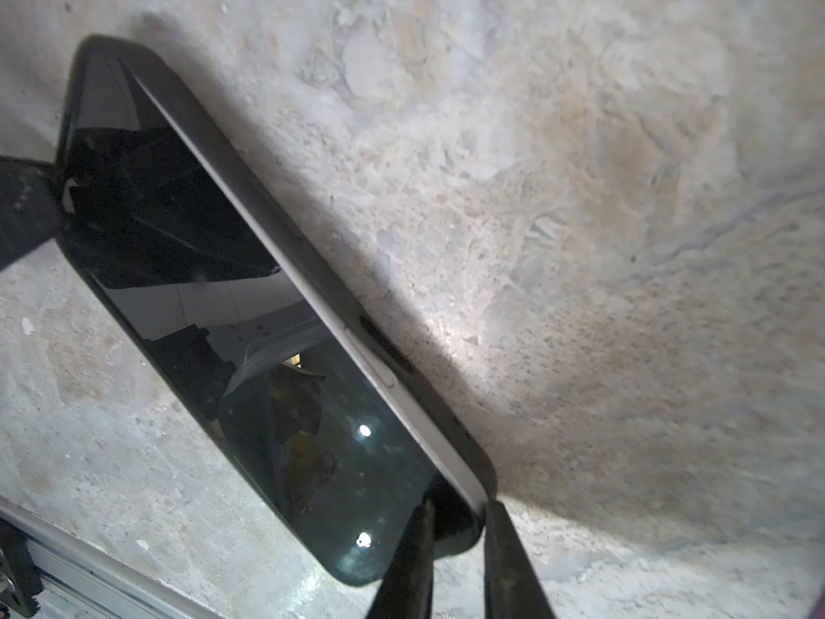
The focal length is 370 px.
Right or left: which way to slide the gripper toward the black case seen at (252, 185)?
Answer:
From what I can see, left.
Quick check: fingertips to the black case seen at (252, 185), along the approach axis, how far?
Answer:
About 0.037 m.
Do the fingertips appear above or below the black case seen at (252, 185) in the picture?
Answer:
In the picture, the fingertips are below the black case seen at (252, 185).
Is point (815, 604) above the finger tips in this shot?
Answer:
No.
